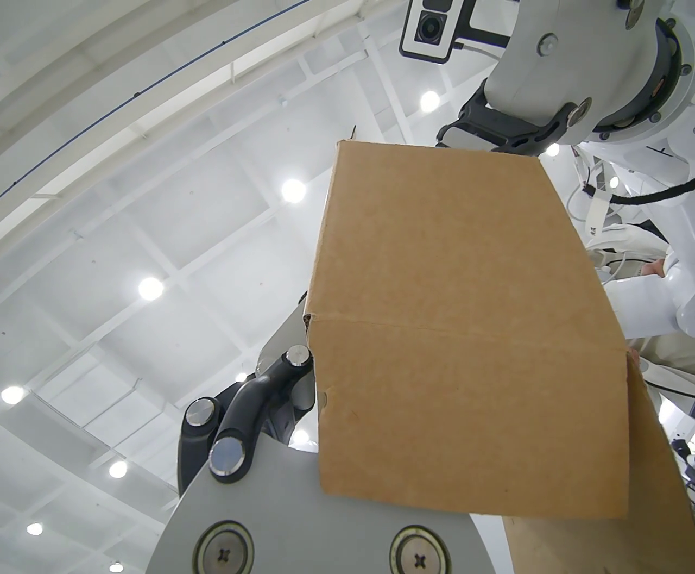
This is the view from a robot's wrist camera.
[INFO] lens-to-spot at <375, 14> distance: 2.53 meters
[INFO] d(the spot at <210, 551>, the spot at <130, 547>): 6.90 meters
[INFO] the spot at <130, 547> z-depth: 4.14 meters
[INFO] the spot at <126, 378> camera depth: 3.61 meters
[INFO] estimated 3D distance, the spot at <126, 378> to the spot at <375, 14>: 5.44 meters
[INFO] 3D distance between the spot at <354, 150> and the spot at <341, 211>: 0.04 meters
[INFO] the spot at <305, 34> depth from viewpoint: 2.47 meters
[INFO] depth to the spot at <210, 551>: 0.05 meters
